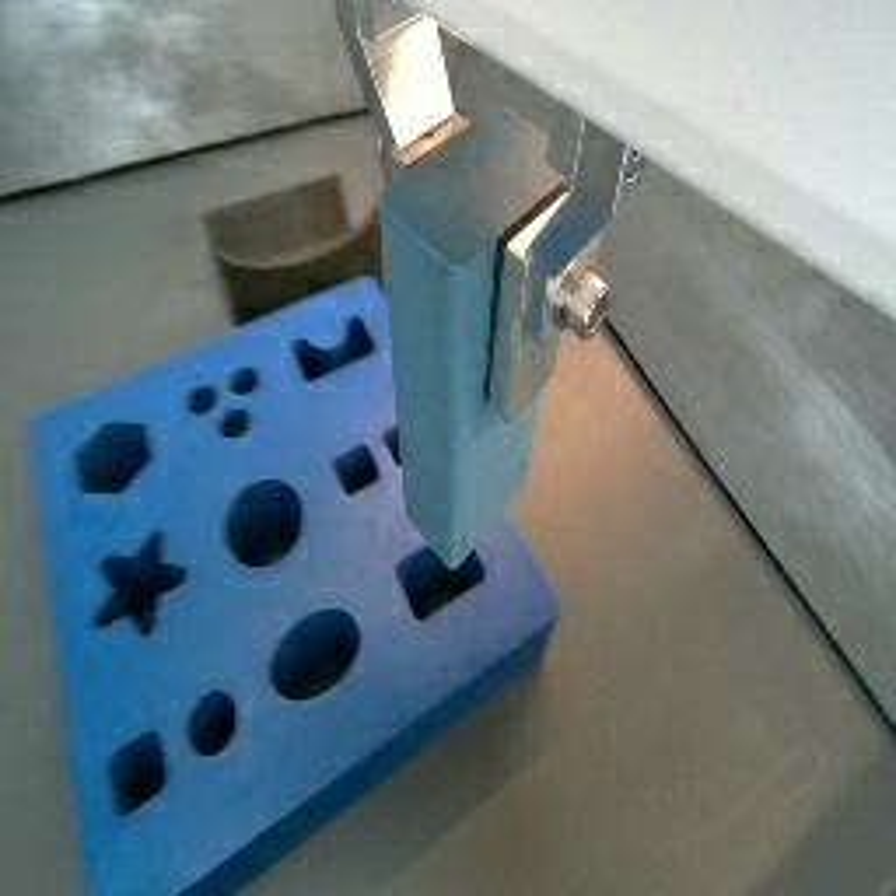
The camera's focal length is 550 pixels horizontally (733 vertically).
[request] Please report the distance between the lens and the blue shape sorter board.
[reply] Approximately 27.1 cm
